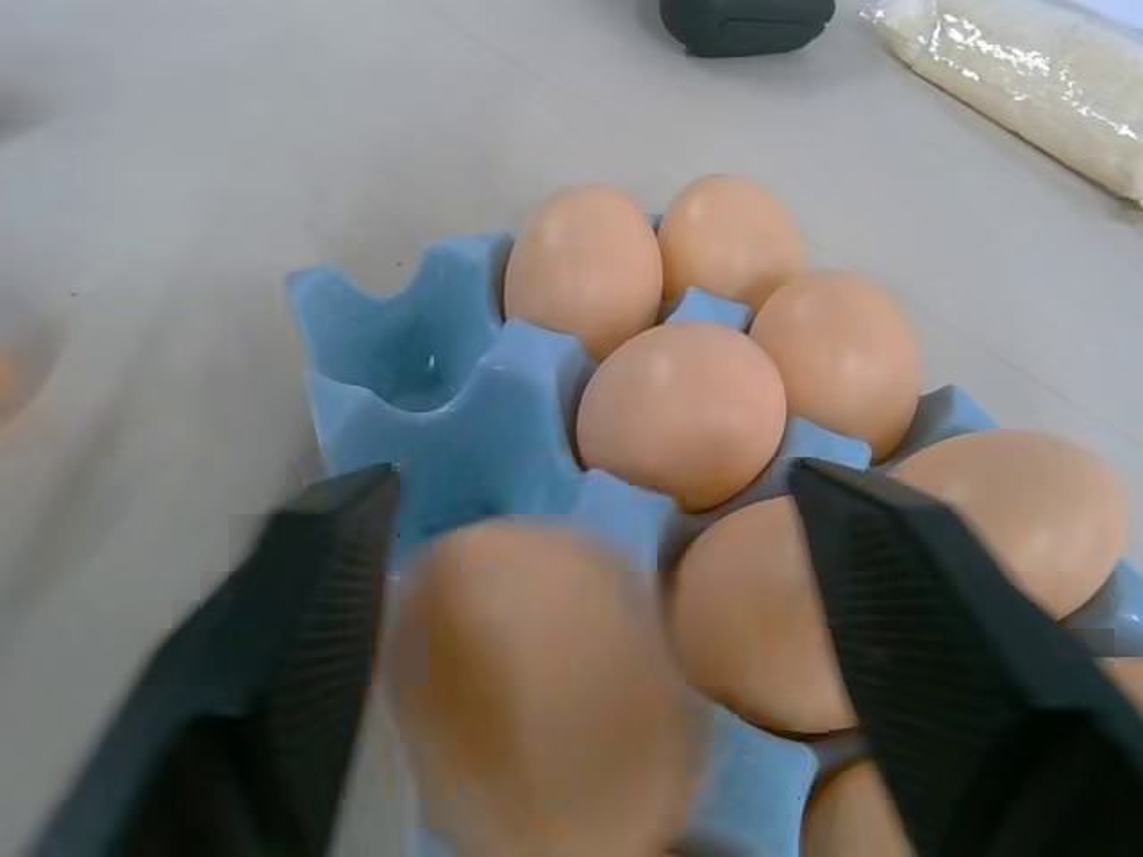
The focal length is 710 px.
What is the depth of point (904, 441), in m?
0.164
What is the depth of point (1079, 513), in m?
0.128
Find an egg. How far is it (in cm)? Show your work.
Pixel: (684, 409)
Edges: (599, 371), (778, 449)
Apparent span = √((778 − 599)² + (449 − 371)²) = 195 px
Actual span ≈ 4.0 cm
Distance = focal length × actual span ÷ apparent span = 710 × 4.0 ÷ 195 = 14.6 cm
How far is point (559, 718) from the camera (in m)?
0.090
